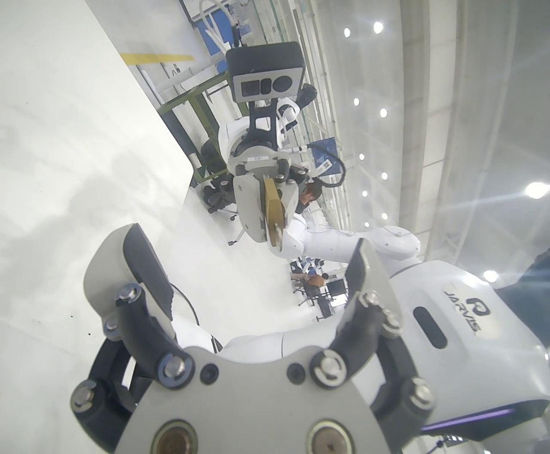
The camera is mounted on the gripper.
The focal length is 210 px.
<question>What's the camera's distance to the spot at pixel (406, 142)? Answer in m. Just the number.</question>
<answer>3.93</answer>
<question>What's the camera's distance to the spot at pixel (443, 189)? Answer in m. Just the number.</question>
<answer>3.83</answer>
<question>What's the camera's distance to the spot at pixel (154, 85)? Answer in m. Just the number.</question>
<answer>2.01</answer>
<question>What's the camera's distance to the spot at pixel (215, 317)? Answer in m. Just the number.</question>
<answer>1.63</answer>
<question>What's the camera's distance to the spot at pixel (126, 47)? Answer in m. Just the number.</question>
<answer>1.70</answer>
